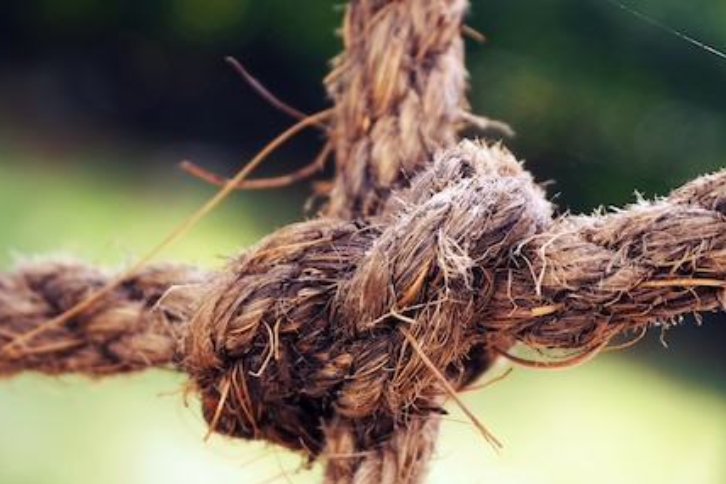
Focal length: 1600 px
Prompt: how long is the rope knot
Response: ~0.072 meters

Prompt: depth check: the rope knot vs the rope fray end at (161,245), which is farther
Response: the rope fray end

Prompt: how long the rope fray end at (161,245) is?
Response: ~0.089 meters

